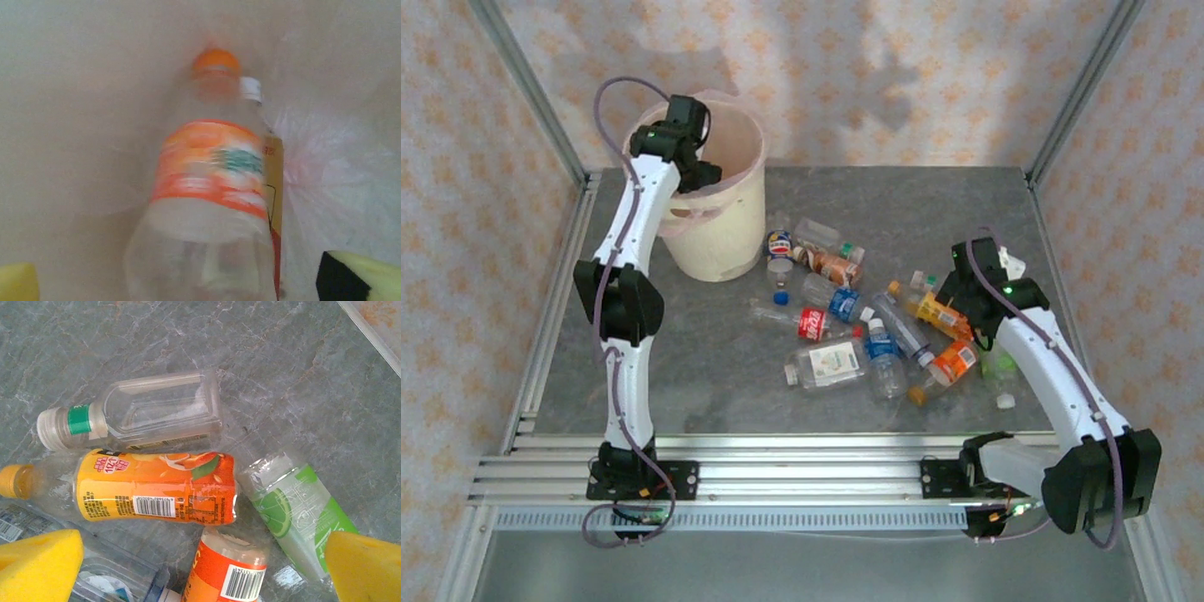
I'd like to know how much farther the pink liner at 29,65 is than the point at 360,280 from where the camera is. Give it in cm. The difference in camera distance, the pink liner at 29,65 minus the point at 360,280, is 25.5 centimeters.
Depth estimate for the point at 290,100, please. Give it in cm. From the look of it, the point at 290,100 is 29.0 centimeters from the camera.
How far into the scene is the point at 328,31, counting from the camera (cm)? The distance between the lens and the point at 328,31 is 28.9 centimeters.
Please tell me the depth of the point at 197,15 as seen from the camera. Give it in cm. The point at 197,15 sits 30.7 centimeters from the camera.
